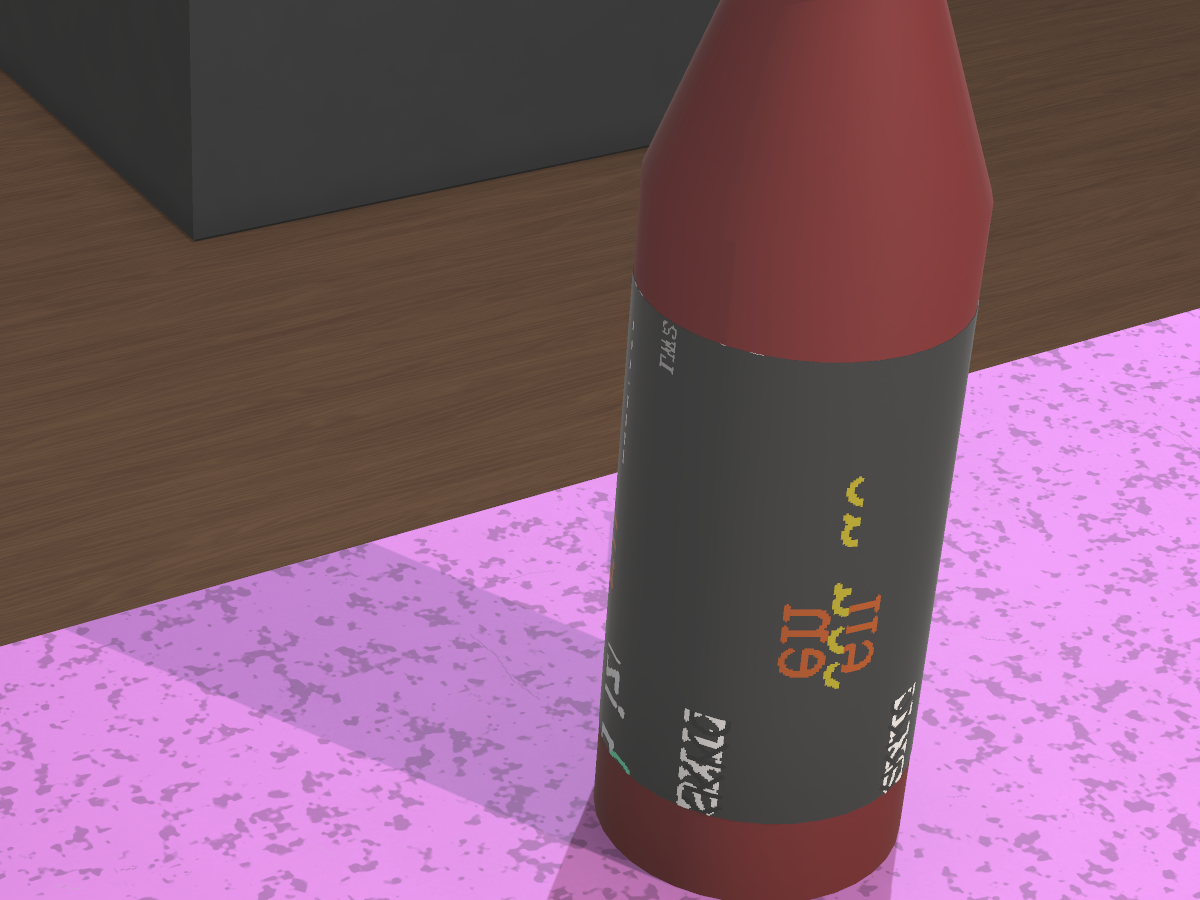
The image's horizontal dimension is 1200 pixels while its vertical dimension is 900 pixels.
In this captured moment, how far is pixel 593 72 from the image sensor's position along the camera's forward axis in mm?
2472

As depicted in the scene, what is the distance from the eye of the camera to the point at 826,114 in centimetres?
33.2

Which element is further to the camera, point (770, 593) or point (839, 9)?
point (770, 593)

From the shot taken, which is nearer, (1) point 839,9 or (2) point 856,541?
(1) point 839,9

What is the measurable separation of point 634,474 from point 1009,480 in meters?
0.153

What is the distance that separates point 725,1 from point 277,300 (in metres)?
1.907

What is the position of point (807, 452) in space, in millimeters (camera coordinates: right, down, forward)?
(28, 0, 350)

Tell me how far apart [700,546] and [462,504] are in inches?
62.93

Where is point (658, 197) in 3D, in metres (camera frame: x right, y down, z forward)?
(0.008, -0.034, 0.347)

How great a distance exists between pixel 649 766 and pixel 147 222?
2015 mm

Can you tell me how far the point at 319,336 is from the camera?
85.55 inches

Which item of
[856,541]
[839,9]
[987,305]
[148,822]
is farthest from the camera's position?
[987,305]

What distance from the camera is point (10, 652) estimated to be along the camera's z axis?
0.432 metres

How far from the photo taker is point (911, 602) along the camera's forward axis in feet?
1.220

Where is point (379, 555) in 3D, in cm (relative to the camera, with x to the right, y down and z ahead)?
(-3.9, 1.9, 46.5)

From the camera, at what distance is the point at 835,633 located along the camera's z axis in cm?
36.6

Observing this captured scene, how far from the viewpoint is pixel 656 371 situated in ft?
1.169

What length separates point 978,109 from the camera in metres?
2.694

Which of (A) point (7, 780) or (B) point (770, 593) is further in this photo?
(A) point (7, 780)

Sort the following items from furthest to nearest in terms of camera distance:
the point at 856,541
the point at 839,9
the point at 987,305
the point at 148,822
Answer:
the point at 987,305
the point at 148,822
the point at 856,541
the point at 839,9

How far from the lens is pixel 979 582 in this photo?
0.470 meters

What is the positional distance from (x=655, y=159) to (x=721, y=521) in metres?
0.050

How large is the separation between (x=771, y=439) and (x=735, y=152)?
0.129 feet
